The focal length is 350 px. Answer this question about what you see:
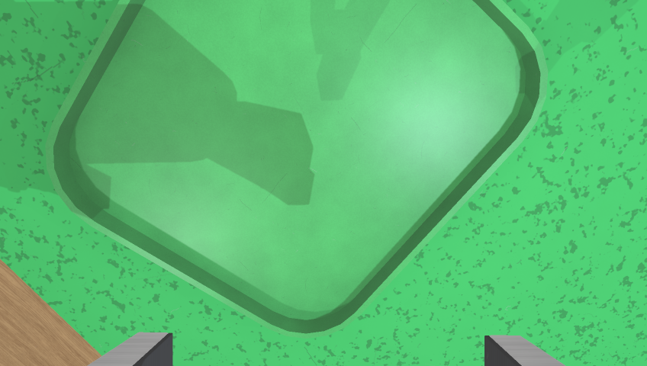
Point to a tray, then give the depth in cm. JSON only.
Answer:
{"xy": [292, 140], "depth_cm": 21.7}

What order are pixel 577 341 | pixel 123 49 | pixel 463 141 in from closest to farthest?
pixel 123 49, pixel 463 141, pixel 577 341

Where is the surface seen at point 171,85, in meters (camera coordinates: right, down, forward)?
(-0.090, -0.057, 0.204)

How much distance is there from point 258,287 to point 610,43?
27.5cm

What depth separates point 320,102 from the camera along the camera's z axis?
0.692 ft

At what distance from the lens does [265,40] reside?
0.199 meters

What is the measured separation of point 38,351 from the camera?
3.680 ft

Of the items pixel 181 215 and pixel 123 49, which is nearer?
pixel 123 49

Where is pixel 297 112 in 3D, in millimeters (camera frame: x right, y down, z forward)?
(-16, -43, 212)

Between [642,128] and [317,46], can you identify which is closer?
[317,46]

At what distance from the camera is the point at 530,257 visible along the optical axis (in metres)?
0.254

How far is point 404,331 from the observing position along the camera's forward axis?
27.0cm

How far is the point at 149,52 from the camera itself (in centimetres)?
19.8

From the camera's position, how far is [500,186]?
23.6 centimetres

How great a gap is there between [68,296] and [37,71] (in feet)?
0.508

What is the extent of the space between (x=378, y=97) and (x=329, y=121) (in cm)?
3.4

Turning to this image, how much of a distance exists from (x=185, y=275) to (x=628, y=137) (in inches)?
12.02

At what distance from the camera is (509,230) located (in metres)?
0.247
